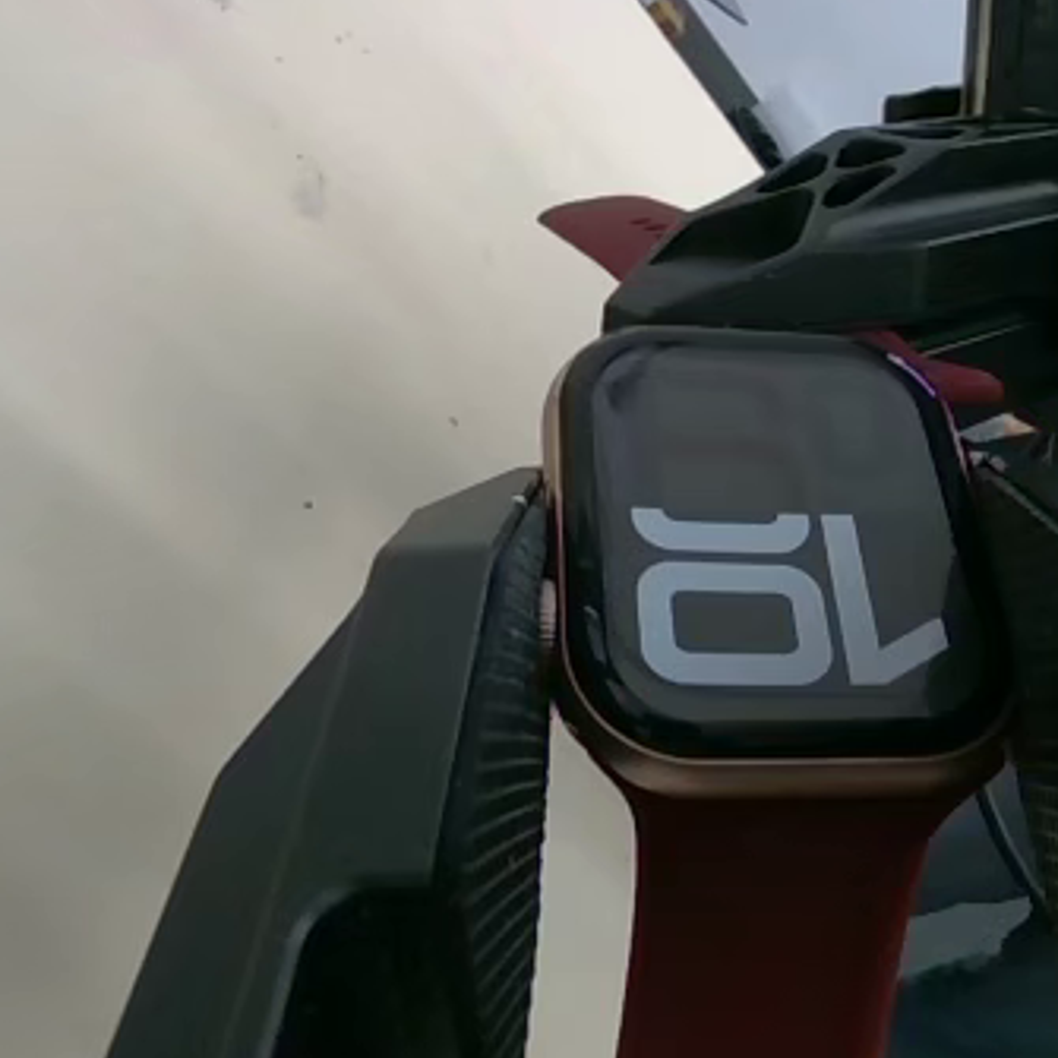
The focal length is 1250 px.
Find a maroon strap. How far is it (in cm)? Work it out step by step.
Location: (772, 904)
Edges: (634, 959), (896, 977)
Apparent size = sqrt((896 - 634)^2 + (977 - 959)^2) = 263 px
Actual size: about 2.0 cm
Distance = focal length * actual size / apparent size = 1250 * 2.0 / 263 = 9.5 cm
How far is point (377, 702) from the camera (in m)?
0.07
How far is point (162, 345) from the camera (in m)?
0.20
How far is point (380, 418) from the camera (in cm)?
24.0
